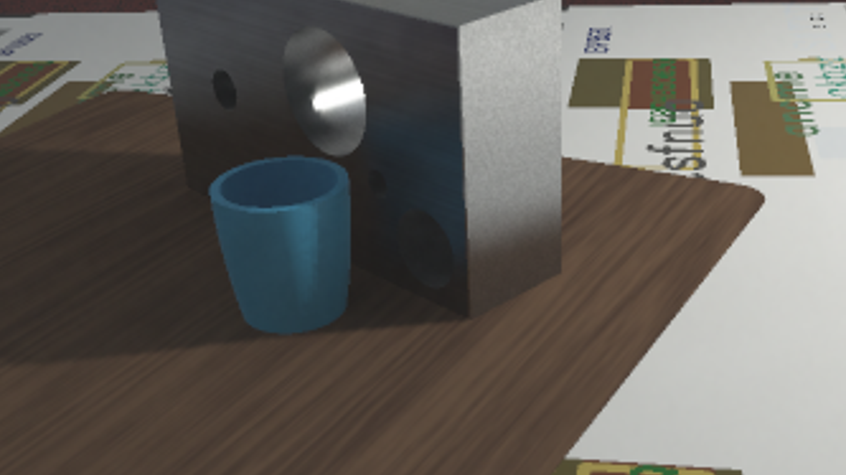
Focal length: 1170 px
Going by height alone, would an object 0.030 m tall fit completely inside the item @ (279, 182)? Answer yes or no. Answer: Yes.
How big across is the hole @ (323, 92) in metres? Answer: 0.047 m.
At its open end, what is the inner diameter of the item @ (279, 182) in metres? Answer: 0.040 m.
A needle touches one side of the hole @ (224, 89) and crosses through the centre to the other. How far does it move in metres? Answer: 0.017 m.
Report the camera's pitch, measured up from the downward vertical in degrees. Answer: 64 degrees.
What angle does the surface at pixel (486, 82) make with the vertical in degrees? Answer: 0 degrees.
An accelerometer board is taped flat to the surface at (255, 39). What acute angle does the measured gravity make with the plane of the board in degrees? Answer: 0 degrees.
